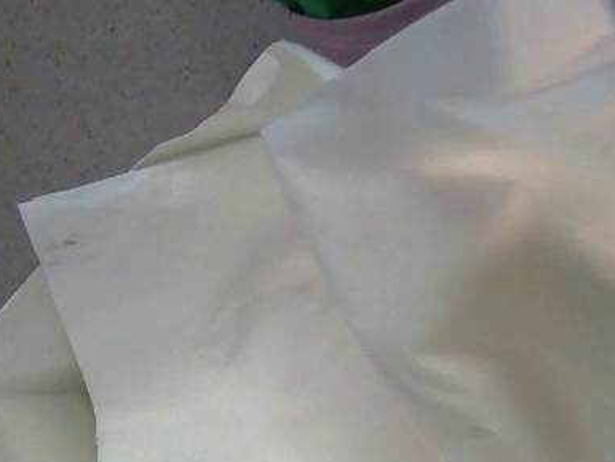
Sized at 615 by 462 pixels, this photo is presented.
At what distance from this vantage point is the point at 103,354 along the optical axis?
0.511ft

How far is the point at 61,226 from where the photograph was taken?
5.11 inches

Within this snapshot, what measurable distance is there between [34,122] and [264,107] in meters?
0.444

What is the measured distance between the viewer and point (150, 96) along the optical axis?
48.0cm

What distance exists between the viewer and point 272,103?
131 millimetres

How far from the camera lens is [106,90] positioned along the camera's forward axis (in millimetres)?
498

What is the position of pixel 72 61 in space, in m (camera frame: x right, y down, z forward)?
(-0.183, -0.132, 0.518)

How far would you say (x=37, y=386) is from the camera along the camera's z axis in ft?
0.497

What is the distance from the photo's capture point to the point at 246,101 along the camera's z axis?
0.130 metres

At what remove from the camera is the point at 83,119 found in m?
0.500

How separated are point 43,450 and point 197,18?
1.280ft

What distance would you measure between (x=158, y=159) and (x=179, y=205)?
0.43 inches

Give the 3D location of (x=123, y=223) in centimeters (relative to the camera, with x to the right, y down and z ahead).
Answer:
(-3.8, -0.1, 13.6)

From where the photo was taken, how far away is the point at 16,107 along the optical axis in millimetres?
530

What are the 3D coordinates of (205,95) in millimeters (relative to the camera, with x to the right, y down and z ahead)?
(-72, -96, 462)

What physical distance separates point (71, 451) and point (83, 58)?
42.1 centimetres
